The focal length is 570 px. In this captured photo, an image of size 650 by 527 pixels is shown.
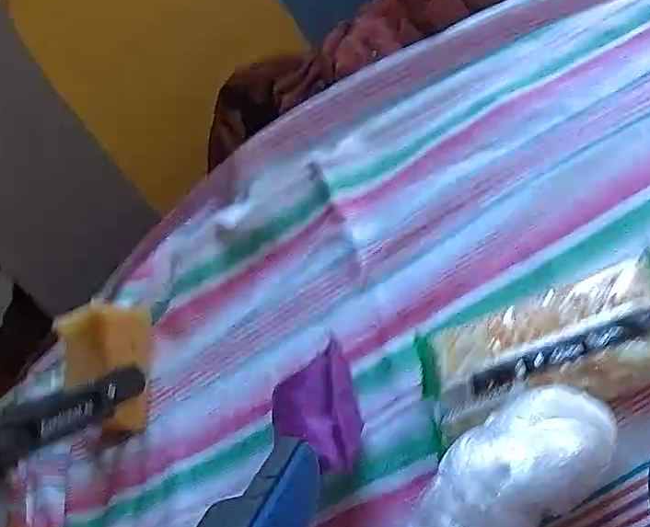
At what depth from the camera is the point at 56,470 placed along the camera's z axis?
40.3 centimetres

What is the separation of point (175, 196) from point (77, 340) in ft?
2.121

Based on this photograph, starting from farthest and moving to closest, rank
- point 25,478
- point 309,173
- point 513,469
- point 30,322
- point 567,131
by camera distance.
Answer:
point 30,322
point 25,478
point 309,173
point 567,131
point 513,469

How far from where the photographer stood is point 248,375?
1.028 ft

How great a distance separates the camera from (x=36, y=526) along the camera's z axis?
375mm

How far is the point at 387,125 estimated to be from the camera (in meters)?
0.361

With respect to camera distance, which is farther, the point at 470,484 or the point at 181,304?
the point at 181,304

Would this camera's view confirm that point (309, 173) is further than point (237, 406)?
Yes

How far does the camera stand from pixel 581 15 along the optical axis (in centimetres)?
32.8

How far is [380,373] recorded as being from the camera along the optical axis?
25.7 cm

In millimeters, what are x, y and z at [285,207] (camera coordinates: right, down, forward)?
(-26, -36, 364)

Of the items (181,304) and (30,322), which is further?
(30,322)

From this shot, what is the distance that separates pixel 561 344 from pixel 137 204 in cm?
89.3

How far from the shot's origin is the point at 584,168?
0.250 metres

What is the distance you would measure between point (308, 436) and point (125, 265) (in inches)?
15.67

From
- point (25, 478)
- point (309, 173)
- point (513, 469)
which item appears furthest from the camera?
point (25, 478)

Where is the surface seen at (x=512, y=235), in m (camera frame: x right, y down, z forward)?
(0.087, -0.013, 0.255)

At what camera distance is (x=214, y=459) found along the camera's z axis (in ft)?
0.961

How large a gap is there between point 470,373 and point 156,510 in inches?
8.26

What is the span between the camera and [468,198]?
0.287 m

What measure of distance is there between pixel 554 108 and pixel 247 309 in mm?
216

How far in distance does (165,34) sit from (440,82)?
603 mm

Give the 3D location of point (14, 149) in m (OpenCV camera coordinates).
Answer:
(-0.585, -0.206, 0.913)
